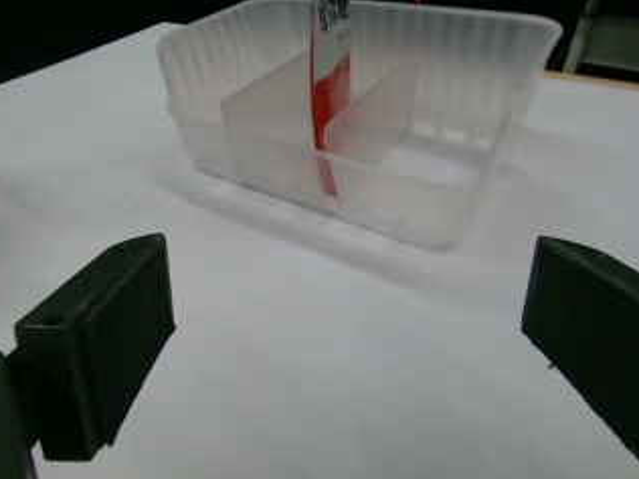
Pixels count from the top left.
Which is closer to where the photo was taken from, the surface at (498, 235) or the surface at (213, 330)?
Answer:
the surface at (213, 330)
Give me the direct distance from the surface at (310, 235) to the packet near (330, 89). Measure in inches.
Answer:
about 3.5 in
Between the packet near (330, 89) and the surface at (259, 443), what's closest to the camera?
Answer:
the surface at (259, 443)
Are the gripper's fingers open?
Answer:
Yes, the two fingers are spread wide apart.
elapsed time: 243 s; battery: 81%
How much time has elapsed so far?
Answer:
243 seconds
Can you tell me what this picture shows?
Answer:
A translucent bin with dividers stands on a white surface with a slim red and white packet upright in it, seen between two dark gripper fingers.
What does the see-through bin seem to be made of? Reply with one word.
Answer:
Plastic
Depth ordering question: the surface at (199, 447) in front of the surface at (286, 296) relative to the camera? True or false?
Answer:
true
